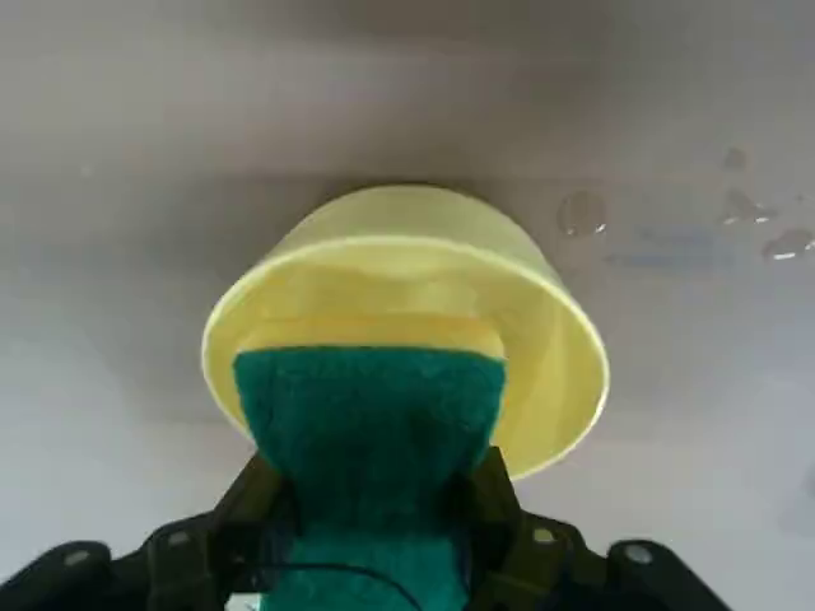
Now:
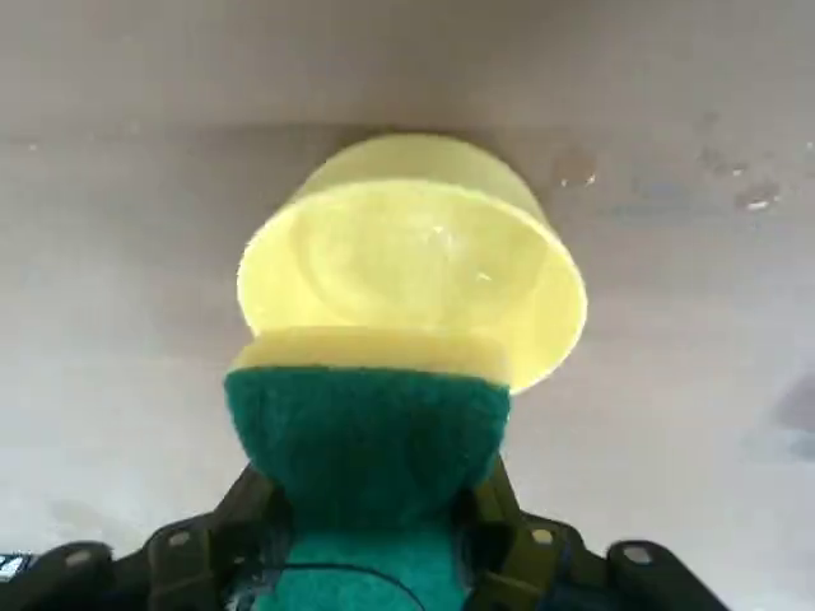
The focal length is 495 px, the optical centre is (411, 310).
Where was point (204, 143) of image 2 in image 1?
[177, 197]
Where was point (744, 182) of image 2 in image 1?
[771, 229]
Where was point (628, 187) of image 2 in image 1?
[642, 237]
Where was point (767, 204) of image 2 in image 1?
[795, 254]
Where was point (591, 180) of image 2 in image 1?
[600, 228]
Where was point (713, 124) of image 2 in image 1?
[733, 167]
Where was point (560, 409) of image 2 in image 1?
[574, 476]
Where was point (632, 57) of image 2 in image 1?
[642, 97]
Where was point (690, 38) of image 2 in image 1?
[705, 76]
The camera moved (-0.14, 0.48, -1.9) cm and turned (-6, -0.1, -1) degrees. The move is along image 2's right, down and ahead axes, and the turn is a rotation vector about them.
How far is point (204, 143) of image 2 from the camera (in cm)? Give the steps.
Same point in image 1: (177, 197)
Lens distortion: small
Corrected for the turn = (177, 197) rotated by (6, 0.1, 1) degrees = (173, 137)
Disparity in x = 173 - 204 = -31 px
Pixels from centre = 173 - 411 = -238 px
Depth = (focal length * move right - pixels from centre * move ahead) / disparity = (495 * (-0.14) - (-238) * (-1.9)) / (-31) = (-69.3 - 452.2) / (-31) = -521.5 / (-31) = 16.8 cm
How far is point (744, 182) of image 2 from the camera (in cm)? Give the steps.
Same point in image 1: (771, 229)
Lens distortion: small
Corrected for the turn = (771, 229) rotated by (6, 0.1, 1) degrees = (782, 181)
Disparity in x = 782 - 744 = 38 px
Pixels from centre = 782 - 411 = 371 px
Depth = (focal length * move right - pixels from centre * move ahead) / disparity = (495 * (-0.14) - 371 * (-1.9)) / 38 = (-69.3 - (-704.9)) / 38 = 635.6 / 38 = 16.7 cm
